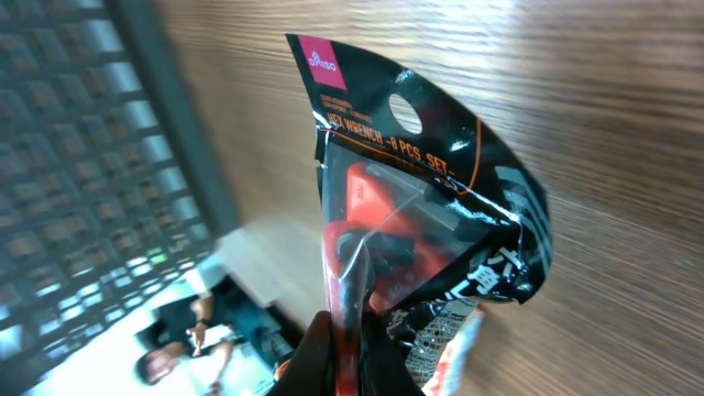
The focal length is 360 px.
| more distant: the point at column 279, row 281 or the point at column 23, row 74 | point at column 279, row 281 |
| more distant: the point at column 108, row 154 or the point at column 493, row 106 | point at column 108, row 154 |
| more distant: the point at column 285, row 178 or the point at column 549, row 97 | point at column 285, row 178 |
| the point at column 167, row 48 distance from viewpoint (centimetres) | 36 |
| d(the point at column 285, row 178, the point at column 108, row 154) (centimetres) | 18 |
